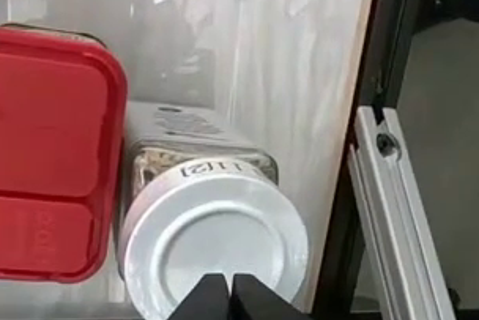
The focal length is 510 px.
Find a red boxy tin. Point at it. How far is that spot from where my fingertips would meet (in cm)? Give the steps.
Where the fingertips would meet: at (231, 300), depth ≈ 11.0 cm
Red boxy tin: at (25, 98), depth ≈ 12.2 cm
Ahead = object depth - fingertip depth = 12.2 - 11.0 = 1.2 cm
Right of the fingertips ≈ -4.8 cm
Down from the fingertips ≈ -4.6 cm
Distance = √(ahead² + right² + down²) = √(1.2² + (-4.8)² + (-4.6)²) = 6.8 cm
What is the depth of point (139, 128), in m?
0.15
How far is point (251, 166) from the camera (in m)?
0.12
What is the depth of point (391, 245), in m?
0.21
